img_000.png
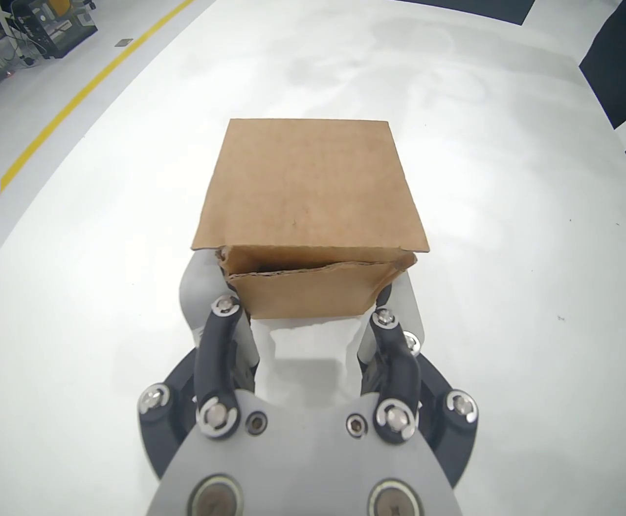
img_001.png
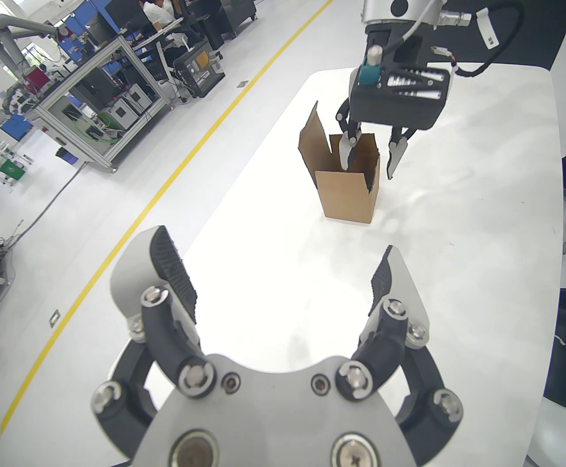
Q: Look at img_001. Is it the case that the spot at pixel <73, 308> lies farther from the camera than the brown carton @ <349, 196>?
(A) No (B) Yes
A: B
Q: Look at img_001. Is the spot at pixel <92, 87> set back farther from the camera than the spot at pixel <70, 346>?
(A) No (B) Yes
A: B
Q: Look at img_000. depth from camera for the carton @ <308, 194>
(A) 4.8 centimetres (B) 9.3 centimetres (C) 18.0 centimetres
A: B
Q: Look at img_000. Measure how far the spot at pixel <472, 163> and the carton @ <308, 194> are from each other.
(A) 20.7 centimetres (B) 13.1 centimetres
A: A
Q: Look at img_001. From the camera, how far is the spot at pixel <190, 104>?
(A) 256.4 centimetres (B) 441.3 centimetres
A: A
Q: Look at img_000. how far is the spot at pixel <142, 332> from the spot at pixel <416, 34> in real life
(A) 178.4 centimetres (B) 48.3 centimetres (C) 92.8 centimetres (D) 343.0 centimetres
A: B
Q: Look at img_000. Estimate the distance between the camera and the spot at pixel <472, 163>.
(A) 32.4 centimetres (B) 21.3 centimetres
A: B
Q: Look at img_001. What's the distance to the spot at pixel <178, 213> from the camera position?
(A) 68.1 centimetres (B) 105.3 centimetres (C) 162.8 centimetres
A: C
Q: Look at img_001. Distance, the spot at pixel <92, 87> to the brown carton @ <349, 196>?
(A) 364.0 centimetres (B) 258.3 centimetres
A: A
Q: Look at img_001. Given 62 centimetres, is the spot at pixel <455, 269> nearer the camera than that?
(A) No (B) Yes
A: B
